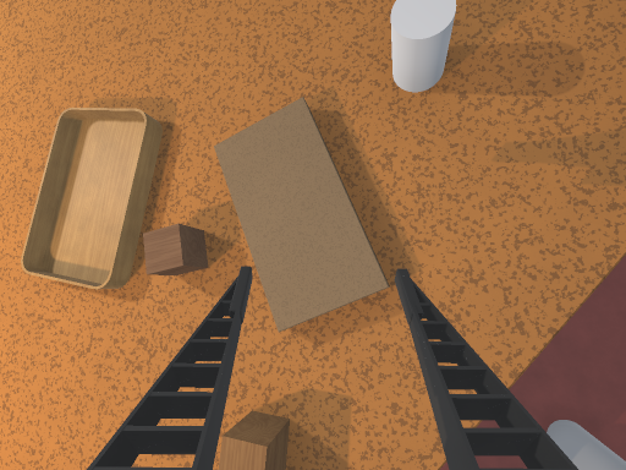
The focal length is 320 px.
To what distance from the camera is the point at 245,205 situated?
30.3cm

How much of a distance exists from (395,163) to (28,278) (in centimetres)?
45.6

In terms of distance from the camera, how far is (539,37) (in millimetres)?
278

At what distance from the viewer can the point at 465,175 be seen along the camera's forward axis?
277mm

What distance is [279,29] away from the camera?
351mm

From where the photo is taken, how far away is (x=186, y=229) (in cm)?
30.9

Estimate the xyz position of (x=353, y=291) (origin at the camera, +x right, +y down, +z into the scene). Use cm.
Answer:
(3.4, 4.7, 26.4)

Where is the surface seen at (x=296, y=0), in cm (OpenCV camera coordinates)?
(-1.8, -25.9, 35.1)

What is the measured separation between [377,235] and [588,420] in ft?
2.957

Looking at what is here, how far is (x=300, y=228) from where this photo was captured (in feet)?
0.933

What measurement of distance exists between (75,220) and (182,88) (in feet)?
0.673

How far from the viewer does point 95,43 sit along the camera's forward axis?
0.425 m

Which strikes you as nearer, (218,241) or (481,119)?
(481,119)

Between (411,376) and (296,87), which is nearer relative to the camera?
(411,376)

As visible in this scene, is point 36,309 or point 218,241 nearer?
point 218,241

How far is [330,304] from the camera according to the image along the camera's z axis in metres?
0.267

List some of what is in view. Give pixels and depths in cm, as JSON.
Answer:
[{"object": "block", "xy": [175, 250], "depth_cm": 29.6}, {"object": "cylinder", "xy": [421, 42], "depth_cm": 23.8}, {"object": "box", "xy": [297, 217], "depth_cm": 28.7}, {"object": "tray", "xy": [93, 197], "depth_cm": 38.1}]

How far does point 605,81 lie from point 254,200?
31.1cm
